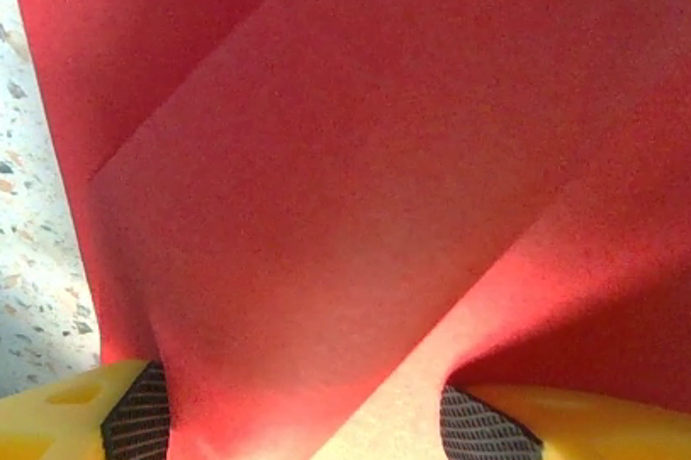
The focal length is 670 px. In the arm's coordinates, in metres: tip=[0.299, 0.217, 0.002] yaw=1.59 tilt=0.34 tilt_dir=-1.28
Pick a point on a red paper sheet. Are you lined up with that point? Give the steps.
Red paper sheet: at (413, 21)
Going straight down, the gripper lands at: (321, 392)
Error right in the picture ≈ 0.009 m
Error up in the picture ≈ 0.056 m
Picture right, in the arm's axes = (cos(yaw), sin(yaw)) = (cos(1.59), sin(1.59)) = (-0.019, 1.000)
Picture up, in the arm's axes = (-sin(yaw), cos(yaw)) = (-1.000, -0.019)
Move = error right × picture right + error up × picture up = 0.009 × (-0.019, 1.000) + 0.056 × (-1.000, -0.019) = (-0.056, 0.008) m
Target = tip + move = (0.299, 0.217) + (-0.056, 0.008) = (0.243, 0.225) m
Distance to move = √((-0.056)² + 0.008²) = 0.057 m
Lined up (within 0.02 m)? 0.057 ≥ 0.02, so no
